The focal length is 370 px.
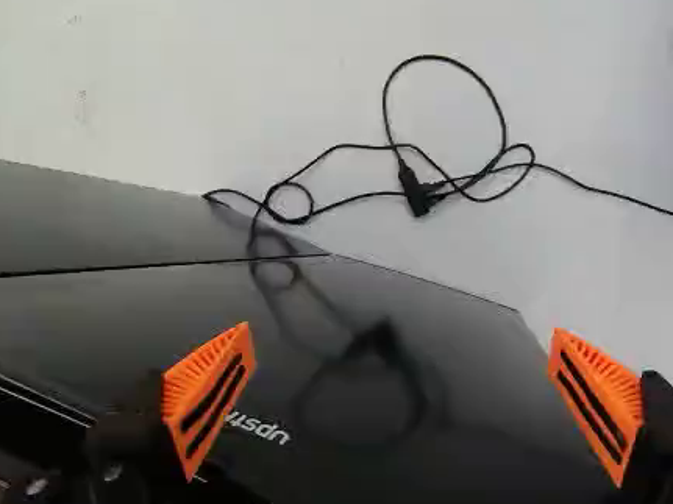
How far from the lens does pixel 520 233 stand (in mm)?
821

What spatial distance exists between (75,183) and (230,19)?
68.1 centimetres

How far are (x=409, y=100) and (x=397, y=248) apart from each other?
1.211 feet

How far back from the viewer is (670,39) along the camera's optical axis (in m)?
0.703

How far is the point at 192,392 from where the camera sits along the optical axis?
141 millimetres

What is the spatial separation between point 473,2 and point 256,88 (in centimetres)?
59.3

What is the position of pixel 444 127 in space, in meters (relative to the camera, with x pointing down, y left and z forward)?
(-0.304, -0.263, 0.880)

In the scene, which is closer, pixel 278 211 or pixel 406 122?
pixel 406 122

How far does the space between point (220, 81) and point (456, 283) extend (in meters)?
0.839

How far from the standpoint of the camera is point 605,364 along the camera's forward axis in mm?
128

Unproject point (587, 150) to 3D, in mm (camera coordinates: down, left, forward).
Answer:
(-233, -572, 768)

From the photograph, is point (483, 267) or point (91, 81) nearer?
point (483, 267)

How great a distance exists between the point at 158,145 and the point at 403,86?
722 millimetres

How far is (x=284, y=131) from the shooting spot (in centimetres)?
102.7

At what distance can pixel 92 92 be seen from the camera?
1251 mm

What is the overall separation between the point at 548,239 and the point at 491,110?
0.337m

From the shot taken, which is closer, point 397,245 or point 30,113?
point 397,245

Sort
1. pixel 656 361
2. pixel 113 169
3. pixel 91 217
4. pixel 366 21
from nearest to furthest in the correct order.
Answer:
pixel 91 217 < pixel 656 361 < pixel 366 21 < pixel 113 169

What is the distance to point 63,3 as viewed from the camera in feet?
4.235

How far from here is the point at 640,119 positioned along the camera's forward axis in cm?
72.8

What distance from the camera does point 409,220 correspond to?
91.2cm

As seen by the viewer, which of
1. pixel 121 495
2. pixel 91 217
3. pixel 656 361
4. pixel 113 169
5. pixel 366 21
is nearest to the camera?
pixel 121 495

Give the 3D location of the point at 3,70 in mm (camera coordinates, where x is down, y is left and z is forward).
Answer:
(-593, 1078, 1390)
